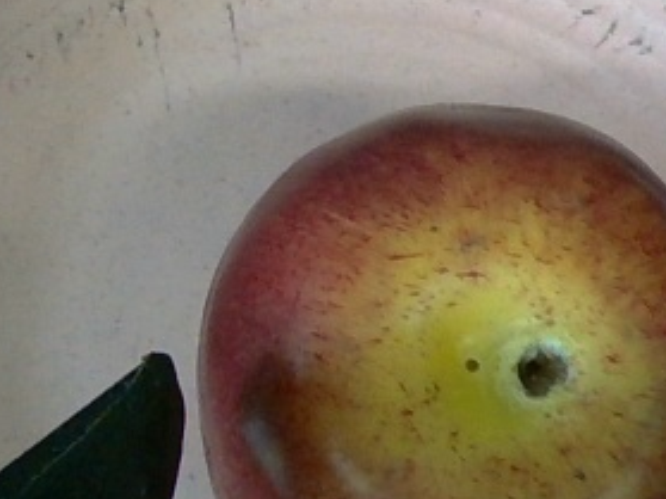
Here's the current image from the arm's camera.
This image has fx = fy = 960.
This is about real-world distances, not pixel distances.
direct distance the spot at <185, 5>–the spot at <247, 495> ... 4.8 in.
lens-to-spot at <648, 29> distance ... 8.0 in.
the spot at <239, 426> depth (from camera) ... 4.6 in.
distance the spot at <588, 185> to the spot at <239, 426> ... 2.0 in.
